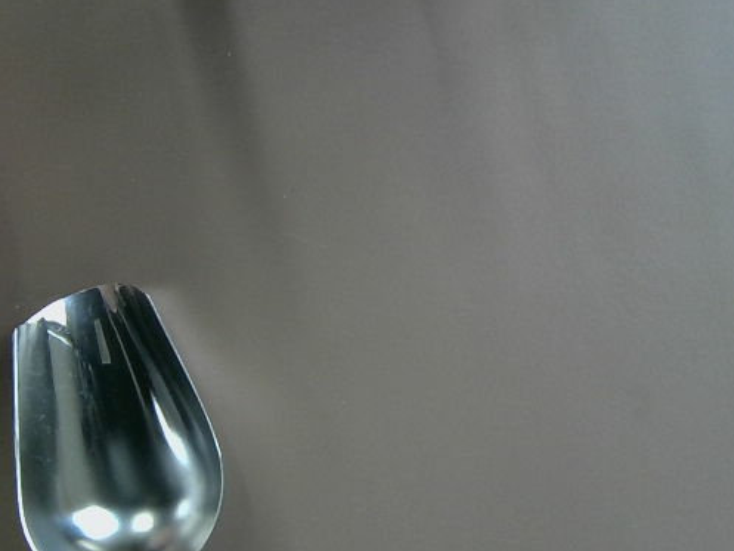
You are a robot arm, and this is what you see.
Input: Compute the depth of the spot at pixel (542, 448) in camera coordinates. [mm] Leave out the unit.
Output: 366
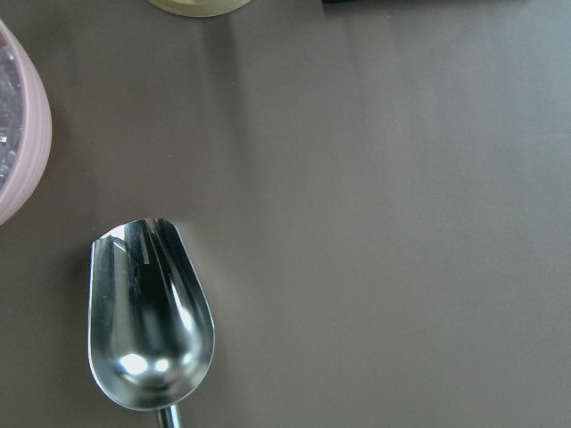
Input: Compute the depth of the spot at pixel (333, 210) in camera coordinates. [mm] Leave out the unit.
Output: 364
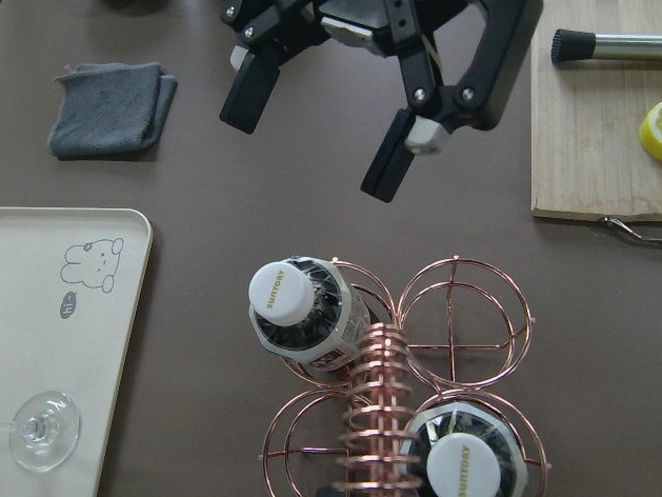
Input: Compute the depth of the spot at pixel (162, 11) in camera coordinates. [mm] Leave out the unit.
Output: 635
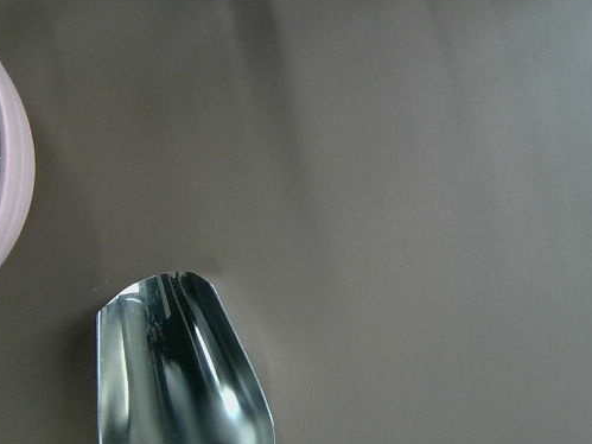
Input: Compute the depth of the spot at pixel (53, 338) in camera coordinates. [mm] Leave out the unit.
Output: 347
